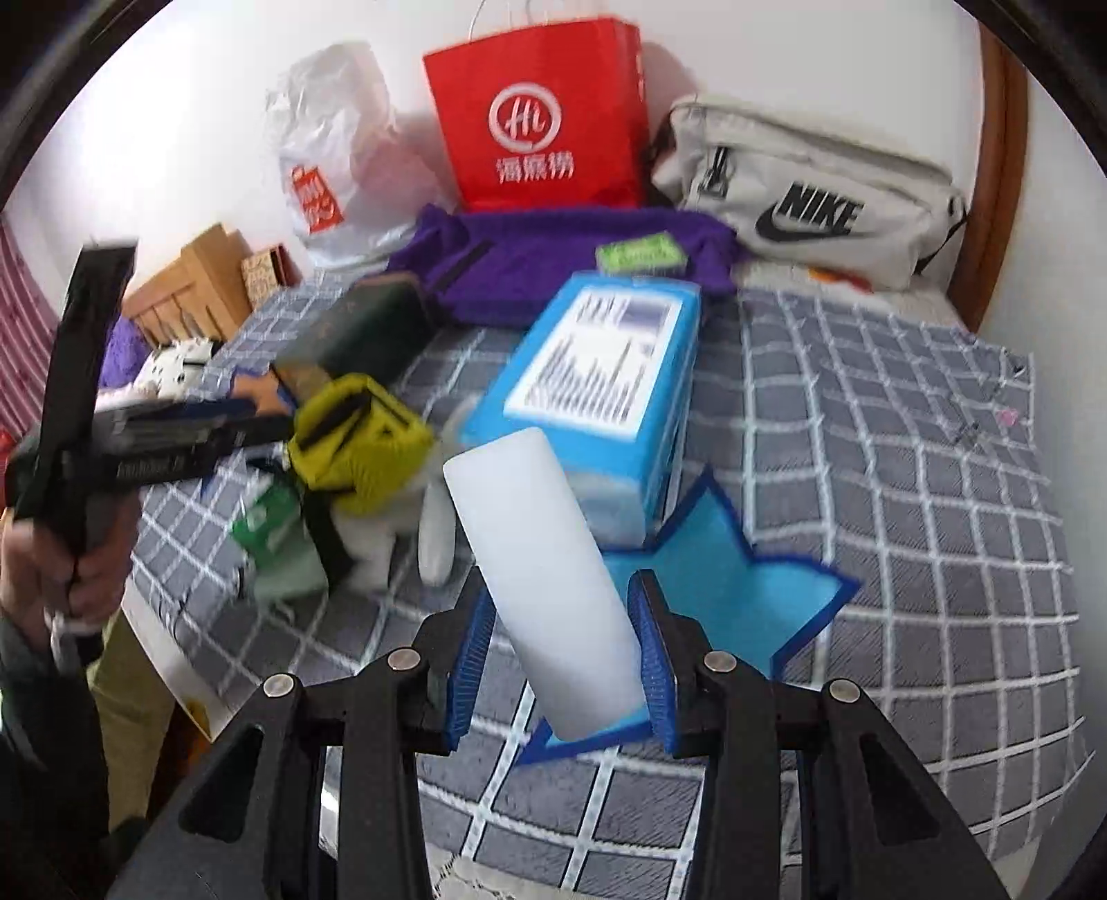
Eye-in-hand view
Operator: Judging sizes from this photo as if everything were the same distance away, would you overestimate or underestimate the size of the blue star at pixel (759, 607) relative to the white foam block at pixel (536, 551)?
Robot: Underestimate.
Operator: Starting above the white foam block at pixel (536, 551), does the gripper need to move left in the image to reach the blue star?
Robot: No.
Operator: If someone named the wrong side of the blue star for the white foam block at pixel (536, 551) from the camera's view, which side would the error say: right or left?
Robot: Right.
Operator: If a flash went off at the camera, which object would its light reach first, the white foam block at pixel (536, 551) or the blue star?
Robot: The white foam block.
